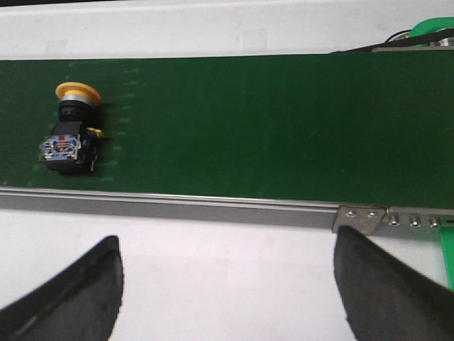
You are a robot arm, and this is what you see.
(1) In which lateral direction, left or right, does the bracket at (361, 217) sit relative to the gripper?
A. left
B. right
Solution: B
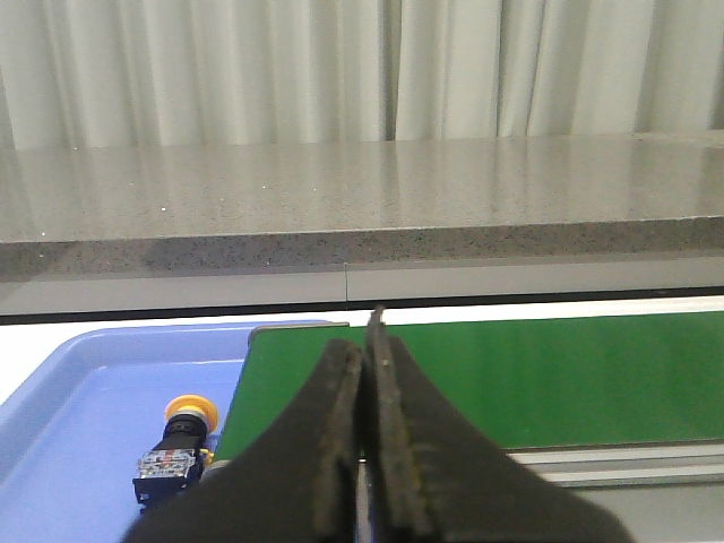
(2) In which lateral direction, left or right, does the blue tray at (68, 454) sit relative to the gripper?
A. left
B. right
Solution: A
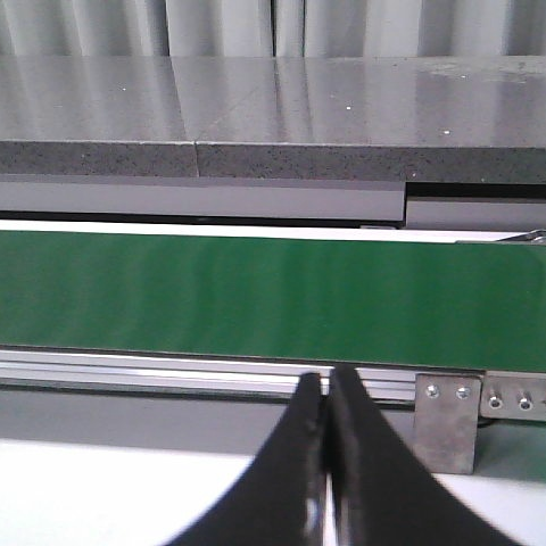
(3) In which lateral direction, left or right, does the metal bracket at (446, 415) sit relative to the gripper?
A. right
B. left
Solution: A
